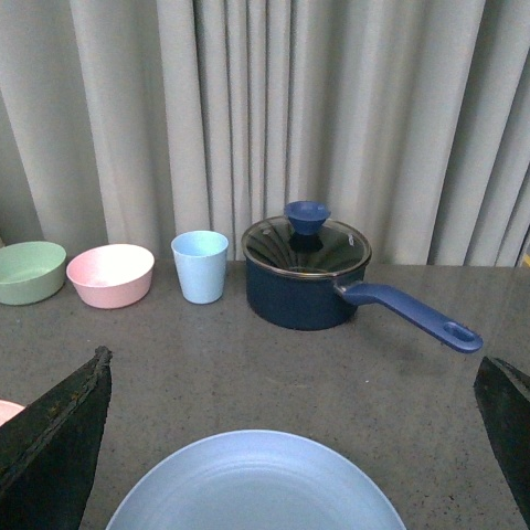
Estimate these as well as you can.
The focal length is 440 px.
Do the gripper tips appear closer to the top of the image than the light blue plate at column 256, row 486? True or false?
True
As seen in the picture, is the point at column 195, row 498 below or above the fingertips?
Below
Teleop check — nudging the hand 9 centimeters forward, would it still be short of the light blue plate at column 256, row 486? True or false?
True
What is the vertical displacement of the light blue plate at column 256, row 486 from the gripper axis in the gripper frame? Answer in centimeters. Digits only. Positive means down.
27.2
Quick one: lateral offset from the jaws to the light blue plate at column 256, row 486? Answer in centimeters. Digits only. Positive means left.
0.7
